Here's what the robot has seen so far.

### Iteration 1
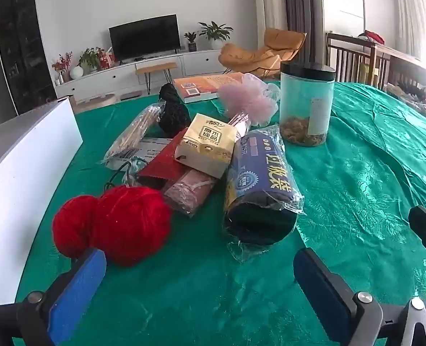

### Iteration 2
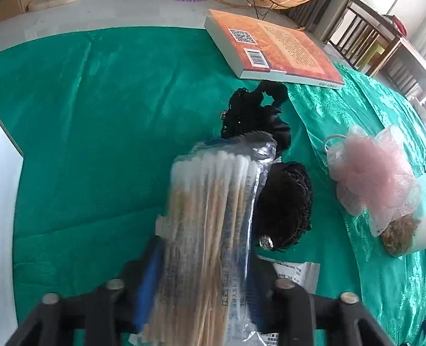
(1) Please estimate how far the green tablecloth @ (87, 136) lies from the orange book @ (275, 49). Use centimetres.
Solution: 26.7
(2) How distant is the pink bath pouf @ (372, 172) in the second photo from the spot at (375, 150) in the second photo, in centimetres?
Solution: 1.9
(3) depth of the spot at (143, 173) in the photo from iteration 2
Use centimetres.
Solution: 16.5
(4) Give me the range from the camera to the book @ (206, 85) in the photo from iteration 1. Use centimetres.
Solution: 54.0
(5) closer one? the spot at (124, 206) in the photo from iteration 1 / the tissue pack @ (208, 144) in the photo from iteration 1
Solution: spot at (124, 206) in the photo from iteration 1
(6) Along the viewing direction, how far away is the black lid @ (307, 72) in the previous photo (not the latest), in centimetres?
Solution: 25.8
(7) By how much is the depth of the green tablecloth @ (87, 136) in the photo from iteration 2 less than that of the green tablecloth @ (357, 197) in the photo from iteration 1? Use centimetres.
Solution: 5.7
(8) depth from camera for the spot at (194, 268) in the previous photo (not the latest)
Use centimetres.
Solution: 17.5
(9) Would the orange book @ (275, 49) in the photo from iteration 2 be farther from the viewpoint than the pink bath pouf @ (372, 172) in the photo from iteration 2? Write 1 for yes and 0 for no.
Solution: 1
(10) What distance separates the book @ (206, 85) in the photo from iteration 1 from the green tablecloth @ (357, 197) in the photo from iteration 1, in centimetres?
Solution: 44.5
